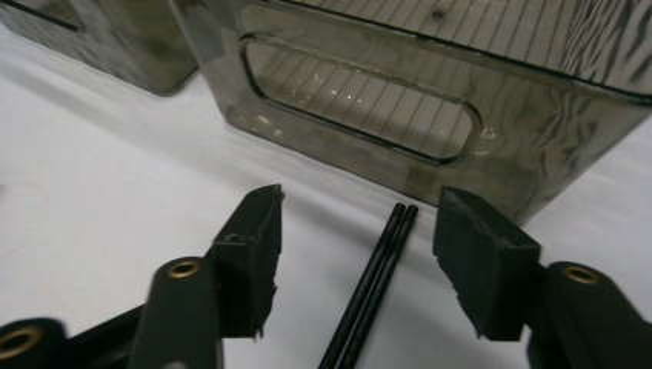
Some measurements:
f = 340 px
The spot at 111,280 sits 13cm from the camera.
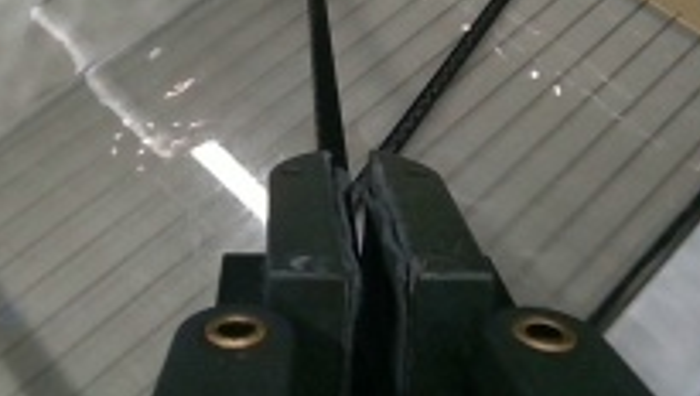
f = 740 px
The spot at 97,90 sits 22cm from the camera.
